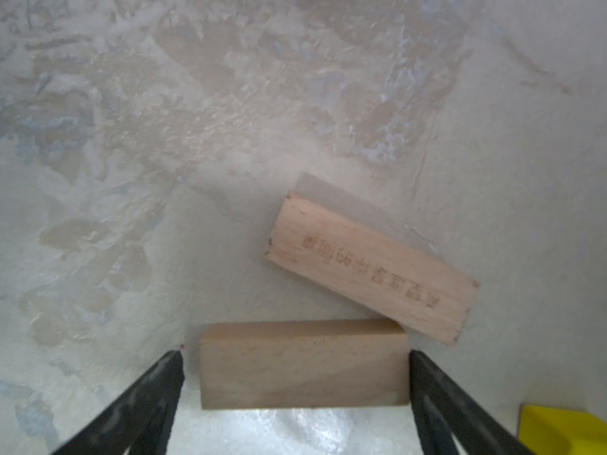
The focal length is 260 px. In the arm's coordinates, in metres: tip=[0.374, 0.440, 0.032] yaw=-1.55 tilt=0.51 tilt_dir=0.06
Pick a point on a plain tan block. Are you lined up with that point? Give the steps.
Plain tan block: pixel (312, 364)
Where the gripper would land: (291, 370)
Error right in the picture ~ 0.007 m
Error up in the picture ~ 0.003 m
Picture right, in the arm's axes = (cos(yaw), sin(yaw)) = (cos(-1.55), sin(-1.55)) = (0.021, -1.000)
Picture up, in the arm's axes = (-sin(yaw), cos(yaw)) = (1.000, 0.021)
Move = error right * picture right + error up * picture up = 0.007 * (0.021, -1.000) + 0.003 * (1.000, 0.021) = (0.003, -0.007) m
New position = tip + move = (0.374, 0.440) + (0.003, -0.007) = (0.377, 0.433) m
Length of the move = sqrt(0.003**2 + (-0.007)**2) = 0.008 m
Lined up (within 0.02 m)? 0.008 < 0.02, so yes
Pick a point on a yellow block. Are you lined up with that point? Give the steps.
Yellow block: pixel (555, 432)
Where the gripper would land: (291, 370)
Error right in the picture ~ 0.094 m
Error up in the picture ~ -0.020 m
Picture right, in the arm's axes = (cos(yaw), sin(yaw)) = (cos(-1.55), sin(-1.55)) = (0.021, -1.000)
Picture up, in the arm's axes = (-sin(yaw), cos(yaw)) = (1.000, 0.021)
Move = error right * picture right + error up * picture up = 0.094 * (0.021, -1.000) + (-0.020) * (1.000, 0.021) = (-0.018, -0.094) m
New position = tip + move = (0.374, 0.440) + (-0.018, -0.094) = (0.356, 0.346) m
Length of the move = sqrt((-0.018)**2 + (-0.094)**2) = 0.096 m
Lined up (within 0.02 m)? 0.096 >= 0.02, so no
